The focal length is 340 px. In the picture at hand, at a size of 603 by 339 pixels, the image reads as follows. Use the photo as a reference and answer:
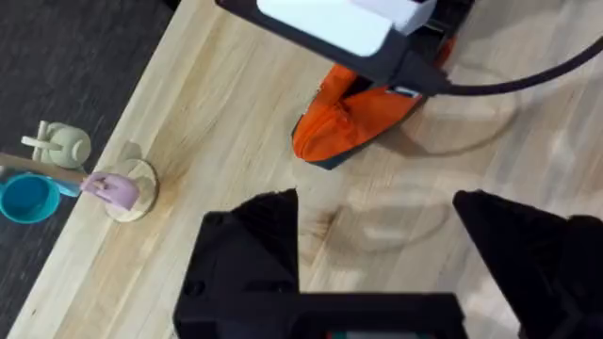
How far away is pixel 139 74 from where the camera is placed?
70.36 inches

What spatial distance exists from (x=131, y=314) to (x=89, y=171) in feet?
4.986

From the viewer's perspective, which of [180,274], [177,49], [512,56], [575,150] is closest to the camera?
[575,150]

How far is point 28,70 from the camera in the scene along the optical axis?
204.7 centimetres

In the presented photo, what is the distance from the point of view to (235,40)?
1.779ft

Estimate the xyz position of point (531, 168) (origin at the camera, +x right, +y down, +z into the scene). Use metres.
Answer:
(0.262, -0.006, 0.386)

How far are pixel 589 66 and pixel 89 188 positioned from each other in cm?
61.8

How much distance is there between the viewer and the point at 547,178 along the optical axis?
379mm

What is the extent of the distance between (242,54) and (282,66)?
73 millimetres

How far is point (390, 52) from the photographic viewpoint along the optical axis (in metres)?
0.201

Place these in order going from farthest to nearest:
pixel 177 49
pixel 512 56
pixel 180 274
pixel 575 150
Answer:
pixel 177 49
pixel 180 274
pixel 512 56
pixel 575 150

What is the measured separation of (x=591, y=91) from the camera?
1.254 ft

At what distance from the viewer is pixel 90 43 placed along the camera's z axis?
1.932 metres

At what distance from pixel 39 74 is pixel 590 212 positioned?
100.02 inches

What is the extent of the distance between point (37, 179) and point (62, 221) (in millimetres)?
1647

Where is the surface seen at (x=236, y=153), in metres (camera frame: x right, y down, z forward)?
(-0.091, -0.028, 0.503)

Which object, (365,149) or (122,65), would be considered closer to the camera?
(365,149)

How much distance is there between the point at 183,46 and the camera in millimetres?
572

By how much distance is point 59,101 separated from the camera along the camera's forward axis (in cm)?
191.9

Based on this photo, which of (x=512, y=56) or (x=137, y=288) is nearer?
(x=512, y=56)

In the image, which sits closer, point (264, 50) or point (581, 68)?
point (581, 68)

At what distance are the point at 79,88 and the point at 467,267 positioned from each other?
2.137 m

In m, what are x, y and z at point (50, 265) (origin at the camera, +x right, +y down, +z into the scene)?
(-0.412, 0.153, 0.569)
